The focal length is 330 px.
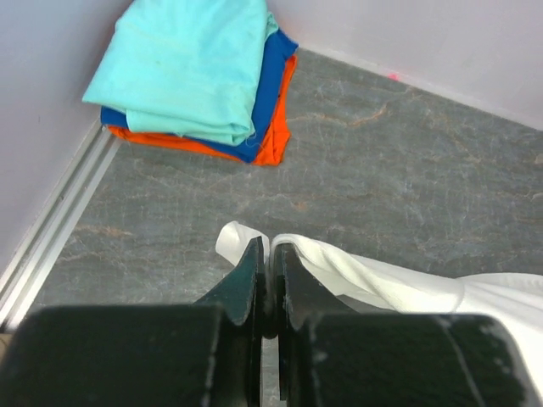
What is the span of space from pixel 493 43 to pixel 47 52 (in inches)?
22.33

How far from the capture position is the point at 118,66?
409mm

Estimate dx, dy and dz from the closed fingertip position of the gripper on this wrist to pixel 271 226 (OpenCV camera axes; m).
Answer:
(-0.005, 0.010, 0.288)

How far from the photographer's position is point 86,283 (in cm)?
39.0

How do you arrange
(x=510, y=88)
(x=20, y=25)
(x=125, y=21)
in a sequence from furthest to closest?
(x=510, y=88) → (x=125, y=21) → (x=20, y=25)

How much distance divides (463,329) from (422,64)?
57.8 cm

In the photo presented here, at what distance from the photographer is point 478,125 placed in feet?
1.745

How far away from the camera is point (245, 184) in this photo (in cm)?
45.3

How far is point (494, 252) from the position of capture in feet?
1.509

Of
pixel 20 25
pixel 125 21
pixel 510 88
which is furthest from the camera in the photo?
pixel 510 88

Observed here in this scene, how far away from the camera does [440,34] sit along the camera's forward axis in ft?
1.524

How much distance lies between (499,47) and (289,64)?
0.969 feet

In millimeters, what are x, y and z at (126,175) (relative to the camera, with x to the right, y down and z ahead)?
(-198, -38, 439)

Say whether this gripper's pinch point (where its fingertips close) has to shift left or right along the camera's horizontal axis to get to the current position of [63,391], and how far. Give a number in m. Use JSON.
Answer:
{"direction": "left", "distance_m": 0.017}

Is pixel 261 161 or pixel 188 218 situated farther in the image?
pixel 261 161

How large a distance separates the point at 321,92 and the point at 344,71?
0.061 m

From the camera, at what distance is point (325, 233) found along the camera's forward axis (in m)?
0.443

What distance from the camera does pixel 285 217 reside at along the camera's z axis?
444mm

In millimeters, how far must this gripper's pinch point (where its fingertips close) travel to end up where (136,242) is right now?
315

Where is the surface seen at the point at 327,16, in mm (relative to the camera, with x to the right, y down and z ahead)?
(76, -282, 494)

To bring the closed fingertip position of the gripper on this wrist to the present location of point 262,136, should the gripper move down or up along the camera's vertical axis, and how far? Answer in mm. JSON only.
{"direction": "up", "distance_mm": 111}

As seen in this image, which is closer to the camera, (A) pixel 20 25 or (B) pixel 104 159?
(A) pixel 20 25

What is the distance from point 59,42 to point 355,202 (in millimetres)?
416

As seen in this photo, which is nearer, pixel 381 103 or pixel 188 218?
pixel 188 218

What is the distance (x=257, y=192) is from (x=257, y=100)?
0.125 meters

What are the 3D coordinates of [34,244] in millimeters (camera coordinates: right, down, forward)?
(-301, 50, 409)

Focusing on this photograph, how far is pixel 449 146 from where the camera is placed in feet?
1.679
